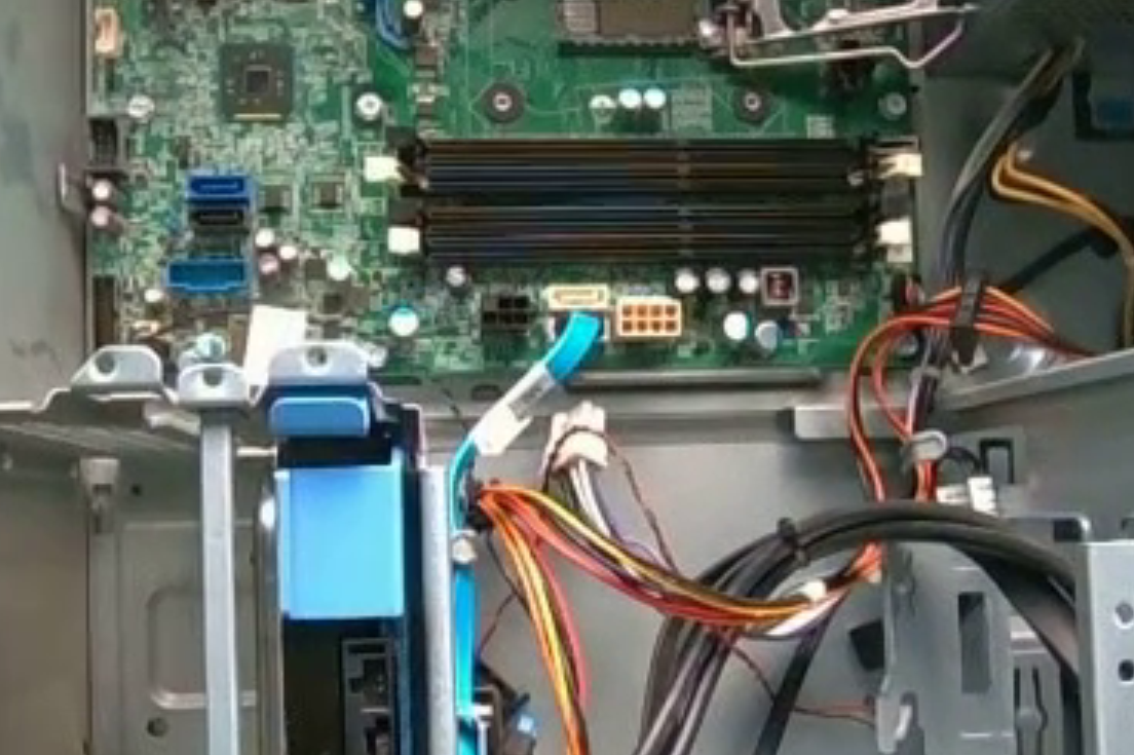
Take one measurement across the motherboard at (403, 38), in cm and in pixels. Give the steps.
True size ≈ 24.2 cm
Endpoints: (90, 38), (895, 38)
Apparent size = 895 - 90 = 805 px
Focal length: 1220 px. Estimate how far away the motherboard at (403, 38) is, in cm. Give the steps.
Depth = focal length · true size / apparent size = 1220 · 24.2 / 805 = 36.7 cm
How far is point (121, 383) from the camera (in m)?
0.216
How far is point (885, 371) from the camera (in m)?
0.379
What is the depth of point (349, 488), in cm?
21.8
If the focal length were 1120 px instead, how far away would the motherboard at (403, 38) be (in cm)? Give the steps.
Depth = focal length · true size / apparent size = 1120 · 24.2 / 805 = 33.7 cm
